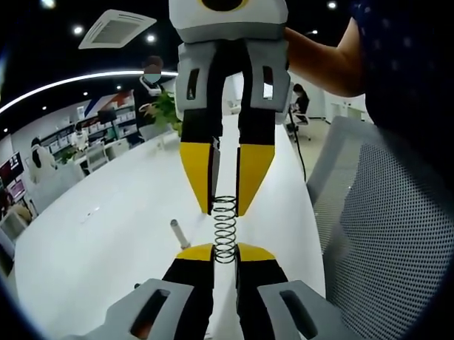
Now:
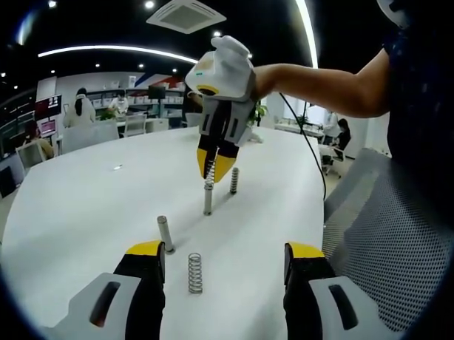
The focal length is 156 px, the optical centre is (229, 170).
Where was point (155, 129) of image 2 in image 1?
[117, 153]
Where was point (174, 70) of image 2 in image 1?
[119, 87]
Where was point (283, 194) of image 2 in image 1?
[261, 192]
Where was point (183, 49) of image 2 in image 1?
[121, 64]
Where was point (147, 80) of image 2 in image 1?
[95, 106]
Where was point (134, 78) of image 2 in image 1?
[82, 109]
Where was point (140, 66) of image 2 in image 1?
[85, 94]
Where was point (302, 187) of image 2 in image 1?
[278, 174]
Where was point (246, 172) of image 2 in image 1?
hidden
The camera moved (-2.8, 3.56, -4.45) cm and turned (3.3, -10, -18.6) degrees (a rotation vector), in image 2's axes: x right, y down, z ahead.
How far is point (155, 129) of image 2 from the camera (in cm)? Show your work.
In image 1: (117, 153)
Lens distortion: too large to triangulate
Estimated depth ≈ 266.9 cm
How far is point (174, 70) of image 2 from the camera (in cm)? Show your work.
In image 1: (119, 87)
Lens distortion: too large to triangulate
Estimated depth ≈ 397.8 cm
